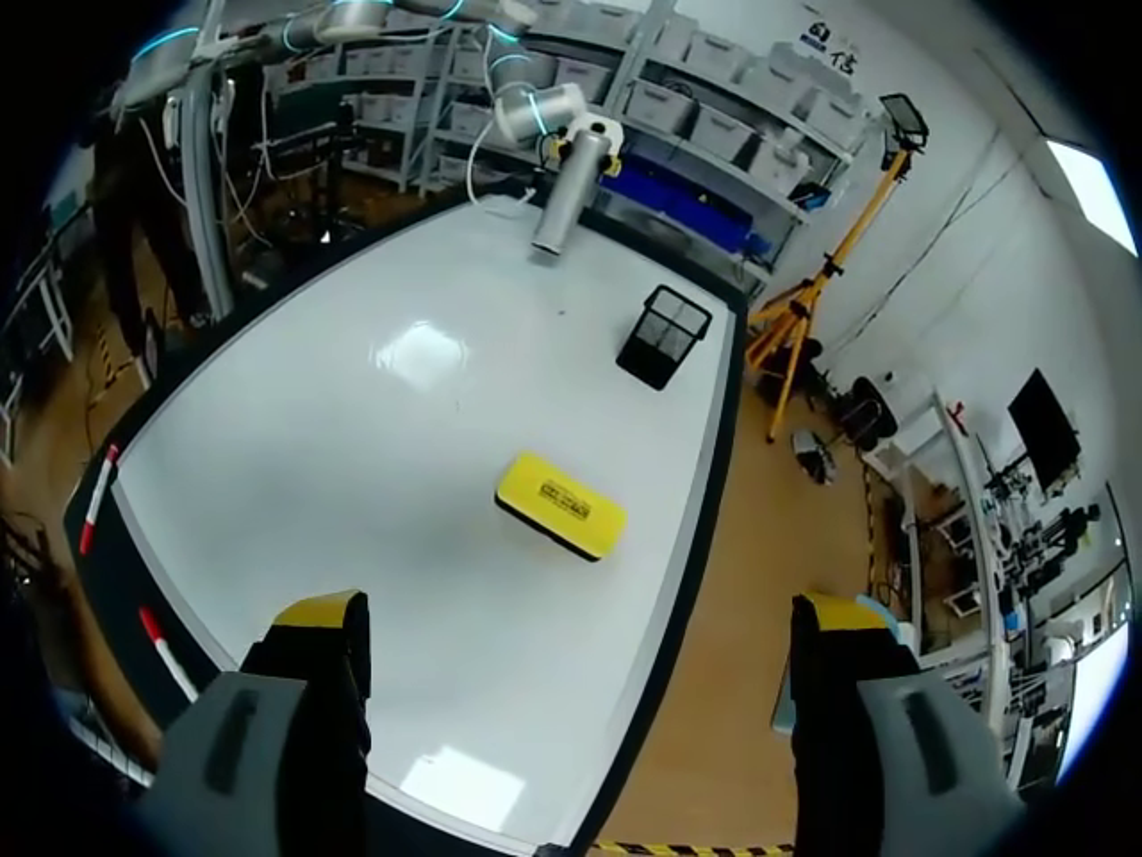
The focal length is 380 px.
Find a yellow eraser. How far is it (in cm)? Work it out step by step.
Position in the image: (537, 491)
Opposite edges: (507, 475), (615, 540)
Size in pixels = √((615 − 507)² + (540 − 475)²) = 126 px
True size ≈ 10.6 cm
Distance from the camera = focal length × true size ÷ size in pixels = 380 × 10.6 ÷ 126 = 32.0 cm
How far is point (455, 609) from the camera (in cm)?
25.8
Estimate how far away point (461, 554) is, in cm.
28.5
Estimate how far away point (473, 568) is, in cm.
28.2
